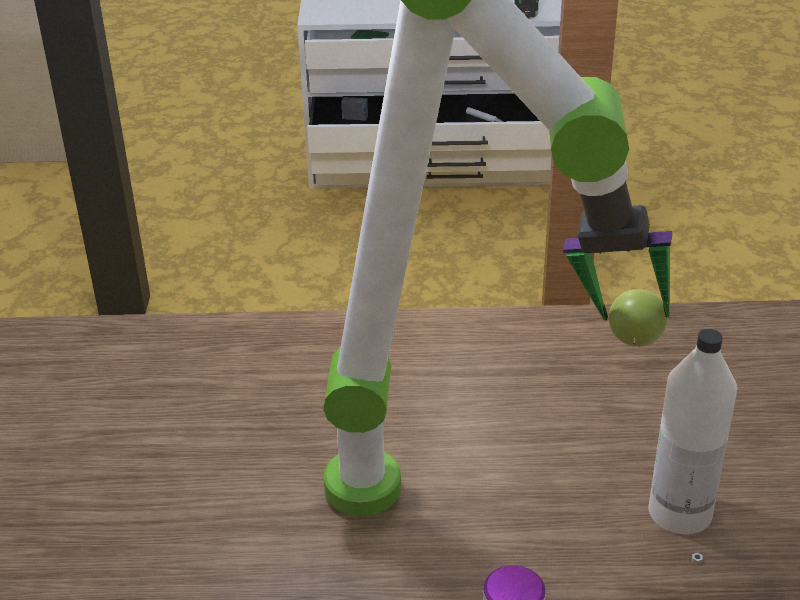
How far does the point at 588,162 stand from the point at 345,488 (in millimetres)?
627

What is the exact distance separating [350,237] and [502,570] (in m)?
2.02

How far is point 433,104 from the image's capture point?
1.35 m

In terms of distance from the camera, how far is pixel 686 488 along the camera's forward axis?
162.2cm

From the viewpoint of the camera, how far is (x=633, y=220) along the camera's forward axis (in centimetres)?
141.9

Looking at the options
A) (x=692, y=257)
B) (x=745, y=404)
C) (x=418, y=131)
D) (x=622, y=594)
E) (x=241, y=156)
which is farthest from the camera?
(x=241, y=156)

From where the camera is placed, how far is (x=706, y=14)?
459.2cm

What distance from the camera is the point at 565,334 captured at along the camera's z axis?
6.664ft

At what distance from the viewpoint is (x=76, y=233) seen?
11.355 ft

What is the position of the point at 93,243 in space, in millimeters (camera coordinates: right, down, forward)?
(-755, -139, 3010)

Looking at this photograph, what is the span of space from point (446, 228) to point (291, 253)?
1.459 feet

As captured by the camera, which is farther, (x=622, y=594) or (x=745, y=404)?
(x=745, y=404)

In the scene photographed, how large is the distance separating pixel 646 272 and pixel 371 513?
68.76 inches

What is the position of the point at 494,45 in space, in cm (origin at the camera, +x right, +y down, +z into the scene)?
(9.9, -26.7, 128.4)

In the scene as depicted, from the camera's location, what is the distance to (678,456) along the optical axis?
1597mm

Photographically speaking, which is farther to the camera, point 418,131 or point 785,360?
point 785,360

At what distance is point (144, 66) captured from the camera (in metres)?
4.32

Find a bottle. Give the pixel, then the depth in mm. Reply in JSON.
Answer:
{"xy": [693, 438], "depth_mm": 1569}
